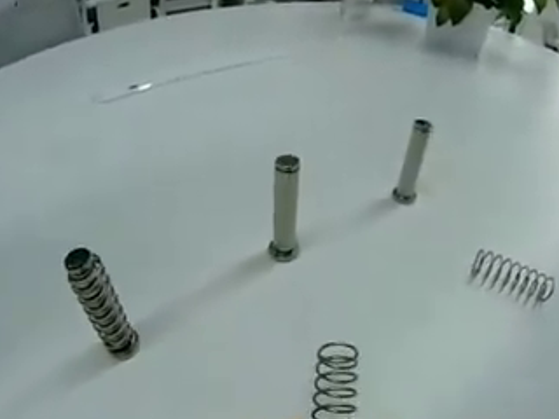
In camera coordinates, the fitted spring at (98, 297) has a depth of 5.0 in.
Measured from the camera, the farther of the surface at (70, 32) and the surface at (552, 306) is the surface at (70, 32).
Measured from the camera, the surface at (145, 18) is 97.9 in away.
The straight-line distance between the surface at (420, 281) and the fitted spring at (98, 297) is 6.3 in.
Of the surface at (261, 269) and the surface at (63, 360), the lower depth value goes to the surface at (63, 360).
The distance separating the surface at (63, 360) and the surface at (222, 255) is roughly 4.1 in.
